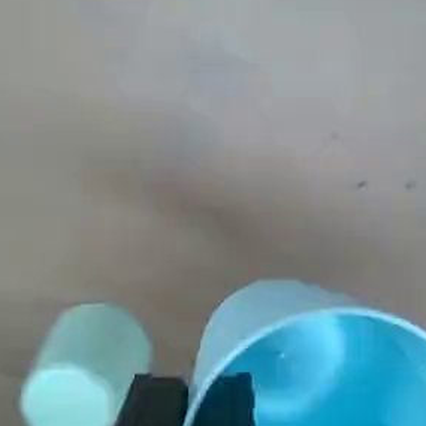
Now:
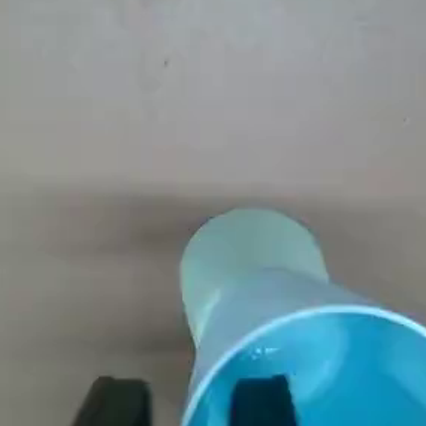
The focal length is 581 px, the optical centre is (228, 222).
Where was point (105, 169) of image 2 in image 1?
[20, 250]
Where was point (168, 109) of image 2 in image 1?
[73, 226]
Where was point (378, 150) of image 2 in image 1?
[207, 297]
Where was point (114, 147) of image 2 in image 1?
[30, 238]
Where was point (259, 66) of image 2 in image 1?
[141, 218]
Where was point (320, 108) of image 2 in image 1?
[175, 258]
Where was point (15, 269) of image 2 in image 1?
out of view
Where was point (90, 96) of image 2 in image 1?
[24, 201]
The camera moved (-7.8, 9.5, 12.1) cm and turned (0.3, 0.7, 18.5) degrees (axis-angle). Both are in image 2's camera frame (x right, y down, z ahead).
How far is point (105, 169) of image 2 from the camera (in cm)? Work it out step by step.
Same point in image 1: (20, 250)
Lens distortion: small
Corrected for the turn = (20, 250) rotated by (-0.3, -0.7, -18.5) degrees = (32, 319)
Parallax in y = 319 - 169 = 150 px
Pixels from centre = 319 - 222 = 97 px
Depth = (focal length * move down - pixels from centre * move ahead) / parallax = (581 * 9.5 - 97 * 12.1) / 150 = (5519.5 - 1173.7) / 150 = 4345.8 / 150 = 29.0 cm
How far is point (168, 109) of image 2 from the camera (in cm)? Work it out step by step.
Same point in image 1: (73, 226)
Lens distortion: small
Corrected for the turn = (73, 226) rotated by (-0.3, -0.7, -18.5) degrees = (75, 279)
Parallax in y = 279 - 109 = 170 px
Pixels from centre = 279 - 222 = 57 px
Depth = (focal length * move down - pixels from centre * move ahead) / parallax = (581 * 9.5 - 57 * 12.1) / 170 = (5519.5 - 689.7) / 170 = 4829.8 / 170 = 28.4 cm
